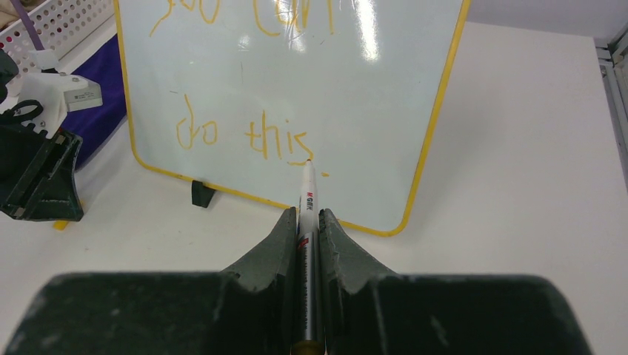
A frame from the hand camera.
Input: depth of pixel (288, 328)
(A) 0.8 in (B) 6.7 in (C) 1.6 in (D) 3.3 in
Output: (D) 3.3 in
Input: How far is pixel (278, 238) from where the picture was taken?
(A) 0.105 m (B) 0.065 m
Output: (A) 0.105 m
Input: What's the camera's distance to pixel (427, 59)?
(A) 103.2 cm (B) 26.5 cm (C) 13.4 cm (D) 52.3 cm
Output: (B) 26.5 cm
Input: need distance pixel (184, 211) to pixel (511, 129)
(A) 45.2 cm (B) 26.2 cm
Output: (A) 45.2 cm
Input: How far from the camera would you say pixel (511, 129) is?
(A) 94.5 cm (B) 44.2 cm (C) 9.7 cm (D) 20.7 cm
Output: (B) 44.2 cm
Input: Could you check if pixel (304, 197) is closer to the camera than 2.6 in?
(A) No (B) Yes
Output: (A) No
